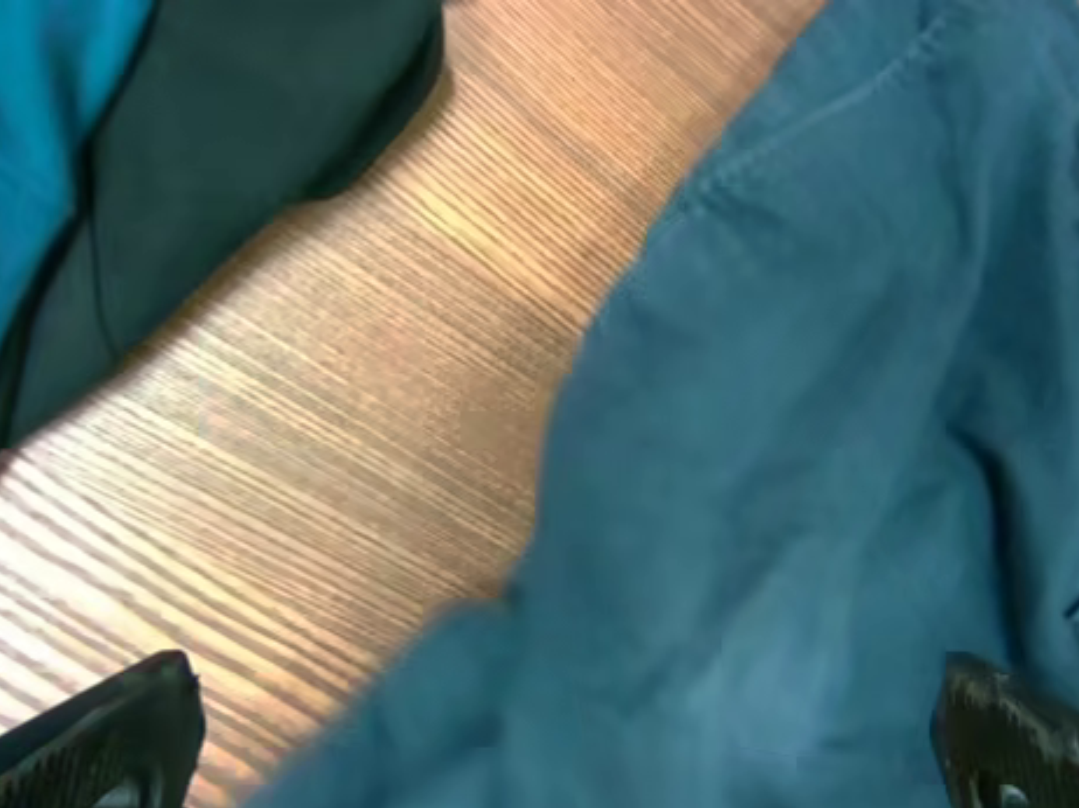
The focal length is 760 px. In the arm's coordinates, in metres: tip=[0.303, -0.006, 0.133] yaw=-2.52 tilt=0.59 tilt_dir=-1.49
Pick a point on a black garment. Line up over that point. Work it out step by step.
Black garment: pixel (279, 85)
Going straight down, the gripper lands at: (413, 549)
Gap right in the picture ≈ -0.041 m
Gap up in the picture ≈ 0.123 m
Picture right, in the arm's axes = (cos(yaw), sin(yaw)) = (cos(-2.52), sin(-2.52)) = (-0.813, -0.582)
Picture up, in the arm's axes = (-sin(yaw), cos(yaw)) = (0.582, -0.813)
Move = gap right * picture right + gap up * picture up = -0.041 * (-0.813, -0.582) + 0.123 * (0.582, -0.813) = (0.105, -0.076) m
Goal = tip + move = (0.303, -0.006) + (0.105, -0.076) = (0.408, -0.082) m
Length of the move = sqrt(0.105^2 + (-0.076)^2) = 0.130 m
Lined up before moving (within 0.02 m)? 0.130 >= 0.02, so no
